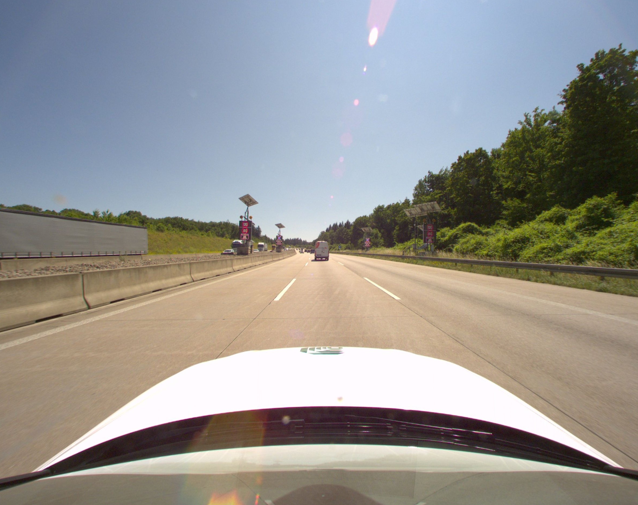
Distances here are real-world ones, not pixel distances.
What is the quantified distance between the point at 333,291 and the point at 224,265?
1075 cm

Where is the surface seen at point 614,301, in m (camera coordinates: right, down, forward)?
(7.90, 1.28, 7.07)

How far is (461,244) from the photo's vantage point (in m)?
26.0

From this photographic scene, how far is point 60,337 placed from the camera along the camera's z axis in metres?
4.91

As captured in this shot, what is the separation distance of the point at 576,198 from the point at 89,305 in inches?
1413

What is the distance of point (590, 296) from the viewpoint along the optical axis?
7.72 m

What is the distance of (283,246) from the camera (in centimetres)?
6040

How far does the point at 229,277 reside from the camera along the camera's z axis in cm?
1540

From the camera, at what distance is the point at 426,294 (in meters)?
8.59

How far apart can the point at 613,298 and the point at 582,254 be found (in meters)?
8.12

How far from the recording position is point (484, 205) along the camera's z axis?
5482 cm

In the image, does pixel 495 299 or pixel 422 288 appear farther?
pixel 422 288

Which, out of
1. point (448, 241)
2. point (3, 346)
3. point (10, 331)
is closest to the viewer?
point (3, 346)

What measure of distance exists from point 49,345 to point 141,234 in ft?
90.0

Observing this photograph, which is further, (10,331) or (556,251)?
(556,251)

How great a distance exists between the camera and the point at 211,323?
5589mm

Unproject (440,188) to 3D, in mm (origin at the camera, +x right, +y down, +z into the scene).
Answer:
(30422, -15857, 65564)

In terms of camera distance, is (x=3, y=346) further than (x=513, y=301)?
No

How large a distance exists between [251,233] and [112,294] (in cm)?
2061

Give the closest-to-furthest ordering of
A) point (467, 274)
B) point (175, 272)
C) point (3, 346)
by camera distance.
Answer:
point (3, 346), point (175, 272), point (467, 274)

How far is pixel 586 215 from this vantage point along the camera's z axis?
54.5ft

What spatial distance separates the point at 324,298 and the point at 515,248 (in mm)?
17067

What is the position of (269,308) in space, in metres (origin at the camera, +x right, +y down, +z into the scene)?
(-1.33, 1.47, 6.98)
